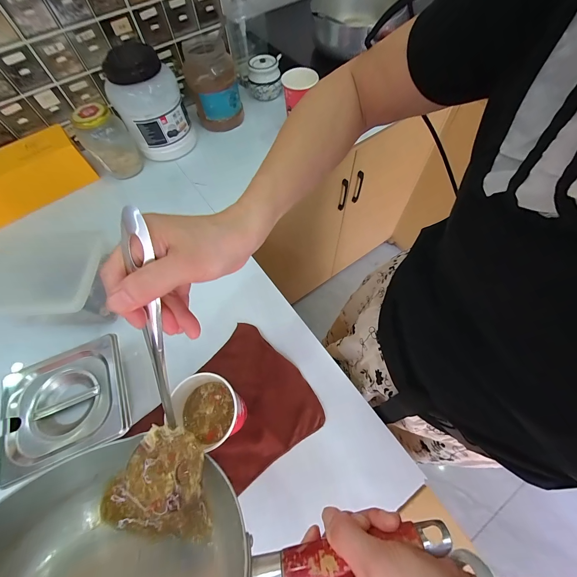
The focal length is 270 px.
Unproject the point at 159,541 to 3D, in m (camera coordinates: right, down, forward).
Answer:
(-0.129, 0.253, 0.267)

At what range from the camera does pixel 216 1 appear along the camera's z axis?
0.662 m

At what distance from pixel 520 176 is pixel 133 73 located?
691 mm

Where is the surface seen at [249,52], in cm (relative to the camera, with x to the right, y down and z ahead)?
(-11.7, -69.9, 78.9)

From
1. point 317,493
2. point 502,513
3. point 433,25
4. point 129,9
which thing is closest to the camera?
point 433,25

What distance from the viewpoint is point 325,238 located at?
101.6 cm

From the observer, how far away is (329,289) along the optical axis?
146.7 cm

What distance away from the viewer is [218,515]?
0.942 feet

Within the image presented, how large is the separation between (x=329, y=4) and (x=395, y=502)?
3.793ft

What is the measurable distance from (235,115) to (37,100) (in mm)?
444

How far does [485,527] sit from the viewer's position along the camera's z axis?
96.0 centimetres

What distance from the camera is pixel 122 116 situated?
23.93 inches

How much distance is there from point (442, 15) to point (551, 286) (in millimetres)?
224

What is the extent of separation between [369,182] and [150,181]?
26.15 inches

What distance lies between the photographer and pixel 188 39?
25.81 inches

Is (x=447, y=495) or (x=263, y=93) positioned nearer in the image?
(x=263, y=93)

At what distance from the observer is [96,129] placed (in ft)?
1.890

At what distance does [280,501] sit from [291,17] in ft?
4.198

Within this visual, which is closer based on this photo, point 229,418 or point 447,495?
point 229,418

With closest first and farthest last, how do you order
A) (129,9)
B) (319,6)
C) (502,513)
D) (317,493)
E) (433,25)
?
(433,25) → (317,493) → (129,9) → (319,6) → (502,513)

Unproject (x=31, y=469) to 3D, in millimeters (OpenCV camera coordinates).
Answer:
(-347, 245, 359)

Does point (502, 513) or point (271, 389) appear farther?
point (502, 513)

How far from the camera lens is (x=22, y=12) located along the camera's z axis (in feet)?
1.621
